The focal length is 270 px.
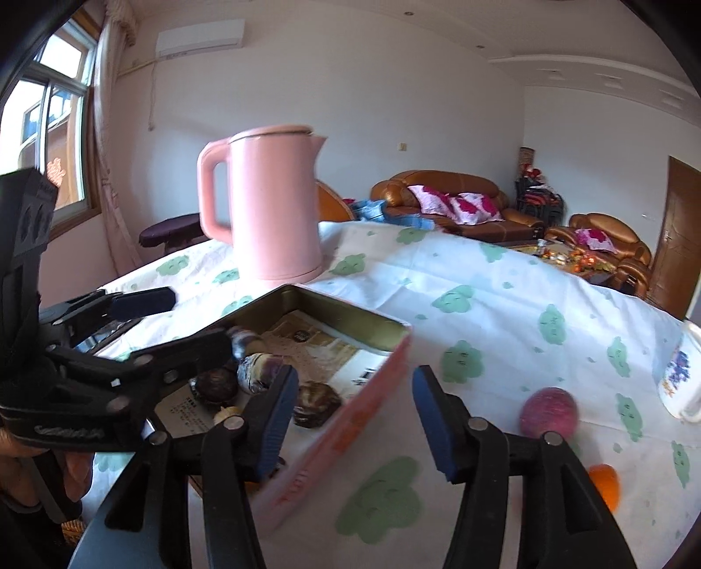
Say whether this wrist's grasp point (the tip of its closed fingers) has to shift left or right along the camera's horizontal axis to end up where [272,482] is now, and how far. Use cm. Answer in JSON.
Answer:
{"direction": "left", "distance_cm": 4.1}

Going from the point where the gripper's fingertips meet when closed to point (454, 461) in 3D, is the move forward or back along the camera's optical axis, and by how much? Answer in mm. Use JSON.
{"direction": "back", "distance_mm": 65}

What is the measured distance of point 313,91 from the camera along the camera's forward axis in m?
1.925

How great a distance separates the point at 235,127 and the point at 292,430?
2503 mm

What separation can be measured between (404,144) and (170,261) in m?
2.858

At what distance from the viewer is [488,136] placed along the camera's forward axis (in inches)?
115.31

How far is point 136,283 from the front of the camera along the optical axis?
1.137 feet

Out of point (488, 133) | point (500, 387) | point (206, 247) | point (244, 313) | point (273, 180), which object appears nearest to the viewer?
point (500, 387)

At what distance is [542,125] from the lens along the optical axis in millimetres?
2798

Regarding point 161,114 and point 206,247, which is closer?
point 206,247

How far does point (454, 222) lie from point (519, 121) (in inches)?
117.50

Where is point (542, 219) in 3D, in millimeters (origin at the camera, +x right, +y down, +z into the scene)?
(2642, -1151, 2963)

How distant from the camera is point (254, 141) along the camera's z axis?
28.6 centimetres

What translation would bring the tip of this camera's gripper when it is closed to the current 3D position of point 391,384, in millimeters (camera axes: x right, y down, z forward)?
(30, 31, 79)

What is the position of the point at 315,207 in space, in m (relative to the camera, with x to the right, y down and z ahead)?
(-0.056, -0.139, 0.376)

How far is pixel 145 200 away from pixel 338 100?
2.015m

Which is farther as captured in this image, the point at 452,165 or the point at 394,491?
the point at 452,165

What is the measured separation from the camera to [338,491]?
140 millimetres

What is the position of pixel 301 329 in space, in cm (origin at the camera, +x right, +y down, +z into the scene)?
(-5.7, 3.0, 28.8)

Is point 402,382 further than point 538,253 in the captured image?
No

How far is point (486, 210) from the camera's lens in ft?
8.471

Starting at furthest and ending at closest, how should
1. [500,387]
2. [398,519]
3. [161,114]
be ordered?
[161,114] > [500,387] > [398,519]

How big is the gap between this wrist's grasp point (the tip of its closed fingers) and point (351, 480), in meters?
0.082

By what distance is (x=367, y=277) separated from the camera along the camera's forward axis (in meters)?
0.404

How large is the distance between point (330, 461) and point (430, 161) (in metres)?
3.288

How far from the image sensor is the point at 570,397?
5.58 inches

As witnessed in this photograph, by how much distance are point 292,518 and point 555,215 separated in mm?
4373
